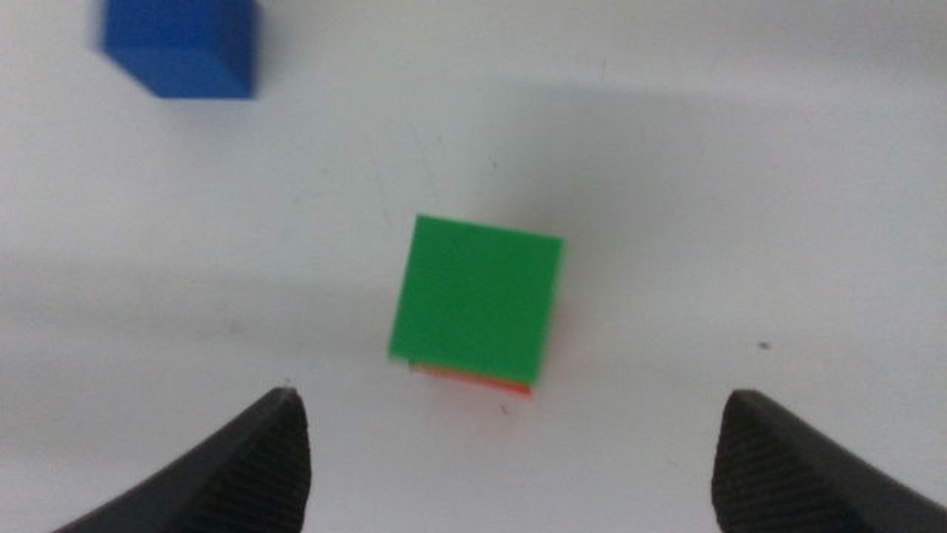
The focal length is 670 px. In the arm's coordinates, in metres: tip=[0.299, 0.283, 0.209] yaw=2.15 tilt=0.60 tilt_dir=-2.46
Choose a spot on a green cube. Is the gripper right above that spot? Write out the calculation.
Green cube: pixel (475, 305)
Going straight down, the gripper lands at: (518, 435)
Offset right in the image ≈ -0.012 m
Offset up in the image ≈ 0.041 m
Image right, in the arm's axes = (cos(yaw), sin(yaw)) = (cos(2.15), sin(2.15)) = (-0.547, 0.837)
Image up, in the arm's axes = (-sin(yaw), cos(yaw)) = (-0.837, -0.547)
Move = offset right × image right + offset up × image up = -0.012 × (-0.547, 0.837) + 0.041 × (-0.837, -0.547) = (-0.028, -0.032) m
Goal = tip + move = (0.299, 0.283) + (-0.028, -0.032) = (0.271, 0.251) m
Length of the move = √((-0.028)² + (-0.032)²) = 0.043 m
Lined up (within 0.02 m)? 0.043 ≥ 0.02, so no
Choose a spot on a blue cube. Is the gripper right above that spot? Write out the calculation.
Blue cube: pixel (182, 42)
Going straight down, the gripper lands at: (518, 435)
Offset right in the image ≈ -0.139 m
Offset up in the image ≈ 0.160 m
Image right, in the arm's axes = (cos(yaw), sin(yaw)) = (cos(2.15), sin(2.15)) = (-0.547, 0.837)
Image up, in the arm's axes = (-sin(yaw), cos(yaw)) = (-0.837, -0.547)
Move = offset right × image right + offset up × image up = -0.139 × (-0.547, 0.837) + 0.160 × (-0.837, -0.547) = (-0.058, -0.204) m
Goal = tip + move = (0.299, 0.283) + (-0.058, -0.204) = (0.241, 0.079) m
Length of the move = √((-0.058)² + (-0.204)²) = 0.212 m
Lined up (within 0.02 m)? 0.212 ≥ 0.02, so no
